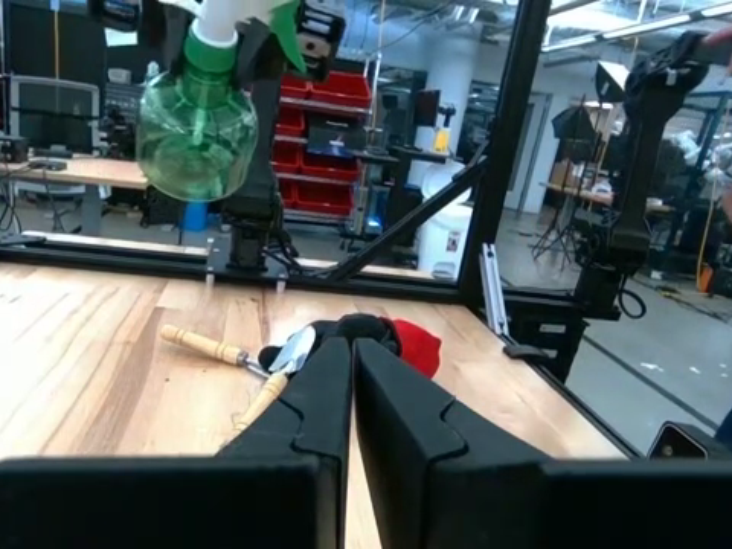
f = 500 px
For the tool tip to get to the translucent green spray bottle, move it 8.2 centimeters left, 4.5 centimeters up and 24.0 centimeters forward.
